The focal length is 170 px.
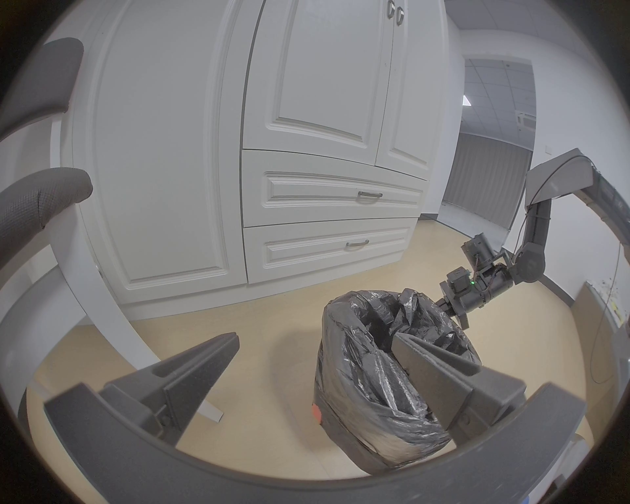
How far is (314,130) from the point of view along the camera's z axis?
358 mm

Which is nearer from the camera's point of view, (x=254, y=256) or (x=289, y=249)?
(x=254, y=256)

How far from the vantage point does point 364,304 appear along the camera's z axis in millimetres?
258

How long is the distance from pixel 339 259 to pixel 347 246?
0.057 meters

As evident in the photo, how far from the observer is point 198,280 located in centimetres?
40.1

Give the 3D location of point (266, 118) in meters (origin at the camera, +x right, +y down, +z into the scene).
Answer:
(-0.103, -0.287, 0.297)

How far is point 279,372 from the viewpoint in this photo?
349mm

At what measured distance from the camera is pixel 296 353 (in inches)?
15.73

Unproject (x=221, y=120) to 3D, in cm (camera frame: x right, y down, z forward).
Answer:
(-18.6, -26.4, 25.8)

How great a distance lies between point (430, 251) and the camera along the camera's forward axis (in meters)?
1.074

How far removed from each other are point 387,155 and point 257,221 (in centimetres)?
46.6

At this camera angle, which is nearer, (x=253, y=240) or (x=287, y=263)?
(x=253, y=240)

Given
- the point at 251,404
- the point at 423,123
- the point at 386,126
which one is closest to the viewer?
the point at 251,404

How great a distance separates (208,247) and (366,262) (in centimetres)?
61.1

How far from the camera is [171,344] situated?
0.338m

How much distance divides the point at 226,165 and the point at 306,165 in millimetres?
190

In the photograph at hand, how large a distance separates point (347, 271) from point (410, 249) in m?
0.620

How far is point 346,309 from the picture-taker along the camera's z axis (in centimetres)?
22.1

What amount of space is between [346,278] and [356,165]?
1.448 ft

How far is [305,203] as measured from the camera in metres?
0.449

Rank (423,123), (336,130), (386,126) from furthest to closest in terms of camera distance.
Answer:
(423,123) → (386,126) → (336,130)

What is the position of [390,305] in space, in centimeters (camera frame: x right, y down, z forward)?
(13.0, 9.1, 27.1)
